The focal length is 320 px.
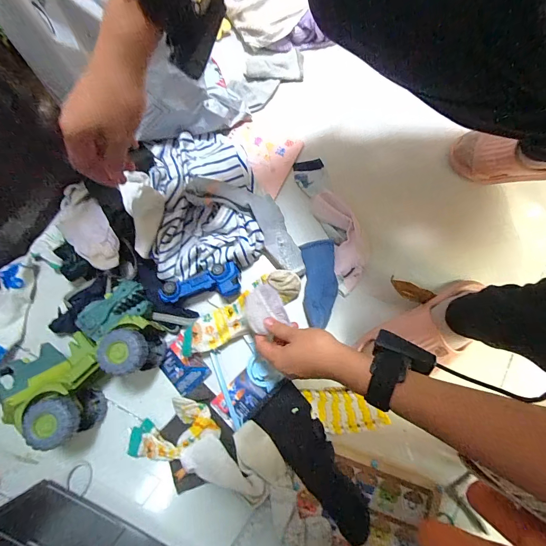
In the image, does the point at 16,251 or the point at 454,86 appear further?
the point at 16,251

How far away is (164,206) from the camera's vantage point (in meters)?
0.478

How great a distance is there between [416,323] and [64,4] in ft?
1.974

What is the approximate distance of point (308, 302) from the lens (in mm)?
522

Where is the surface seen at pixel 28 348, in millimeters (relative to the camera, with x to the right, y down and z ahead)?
(-399, 123, 516)

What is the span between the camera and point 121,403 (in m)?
0.489

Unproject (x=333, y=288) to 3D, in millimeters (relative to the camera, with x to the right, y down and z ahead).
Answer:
(100, 26, 520)

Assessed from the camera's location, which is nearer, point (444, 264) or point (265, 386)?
point (265, 386)

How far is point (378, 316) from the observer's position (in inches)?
20.76

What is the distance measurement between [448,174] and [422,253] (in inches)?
7.07

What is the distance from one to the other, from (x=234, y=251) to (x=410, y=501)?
0.453 meters

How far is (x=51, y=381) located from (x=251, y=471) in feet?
0.985

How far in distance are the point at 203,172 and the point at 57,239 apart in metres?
0.277

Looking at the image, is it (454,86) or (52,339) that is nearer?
(454,86)

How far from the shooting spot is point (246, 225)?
505 mm

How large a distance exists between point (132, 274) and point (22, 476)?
0.329 meters

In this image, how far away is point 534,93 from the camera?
0.370 metres

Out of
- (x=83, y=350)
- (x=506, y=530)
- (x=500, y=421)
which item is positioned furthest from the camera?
(x=83, y=350)

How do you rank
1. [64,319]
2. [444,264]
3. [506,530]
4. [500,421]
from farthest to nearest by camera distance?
[444,264] → [64,319] → [506,530] → [500,421]

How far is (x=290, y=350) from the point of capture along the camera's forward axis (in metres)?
0.403

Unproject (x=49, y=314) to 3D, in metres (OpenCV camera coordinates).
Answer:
(-0.371, 0.070, 0.525)

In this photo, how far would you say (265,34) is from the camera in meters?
0.608

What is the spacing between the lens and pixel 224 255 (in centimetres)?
49.8
